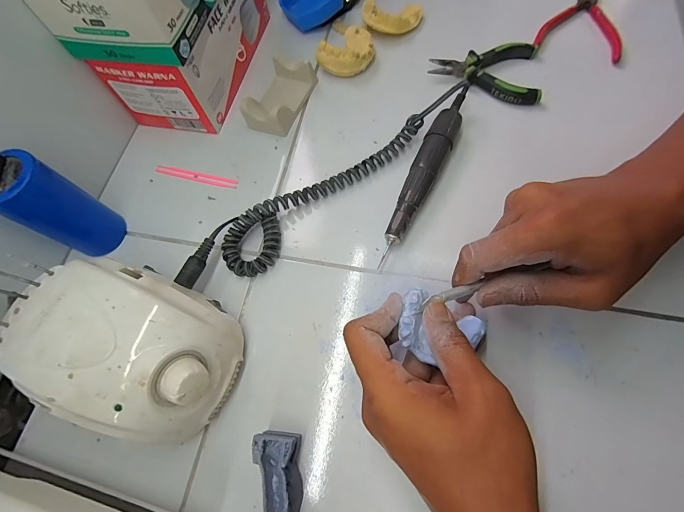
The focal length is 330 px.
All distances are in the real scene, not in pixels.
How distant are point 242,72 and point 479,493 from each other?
427 mm

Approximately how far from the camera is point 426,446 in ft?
0.569

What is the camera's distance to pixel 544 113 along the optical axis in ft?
1.119

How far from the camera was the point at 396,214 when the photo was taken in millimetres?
294

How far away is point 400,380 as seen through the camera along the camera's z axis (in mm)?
191

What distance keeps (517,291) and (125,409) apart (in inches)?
10.38

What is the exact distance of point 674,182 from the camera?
0.207m

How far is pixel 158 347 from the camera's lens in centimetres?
21.6

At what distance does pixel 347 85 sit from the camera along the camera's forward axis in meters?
0.379

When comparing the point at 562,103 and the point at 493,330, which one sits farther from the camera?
the point at 562,103

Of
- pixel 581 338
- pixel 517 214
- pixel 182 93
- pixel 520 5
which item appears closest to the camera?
pixel 517 214

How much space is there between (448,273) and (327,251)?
0.110 metres

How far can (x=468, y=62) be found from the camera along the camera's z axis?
353 mm

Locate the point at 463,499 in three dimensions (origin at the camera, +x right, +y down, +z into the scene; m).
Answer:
(0.060, 0.119, 0.161)

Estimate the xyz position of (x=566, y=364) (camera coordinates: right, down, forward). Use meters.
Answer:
(0.172, 0.083, 0.253)

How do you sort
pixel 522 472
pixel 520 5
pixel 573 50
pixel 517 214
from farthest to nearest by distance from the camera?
pixel 520 5 > pixel 573 50 > pixel 517 214 > pixel 522 472

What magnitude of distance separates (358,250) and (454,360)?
0.450 feet

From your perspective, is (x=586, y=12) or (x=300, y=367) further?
(x=586, y=12)

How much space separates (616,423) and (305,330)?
0.782 ft

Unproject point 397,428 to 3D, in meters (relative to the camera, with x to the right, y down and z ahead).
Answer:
(0.031, 0.095, 0.182)

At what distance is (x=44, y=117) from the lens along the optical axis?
344 millimetres

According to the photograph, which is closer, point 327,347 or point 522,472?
point 522,472

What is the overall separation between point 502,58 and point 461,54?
0.182 metres
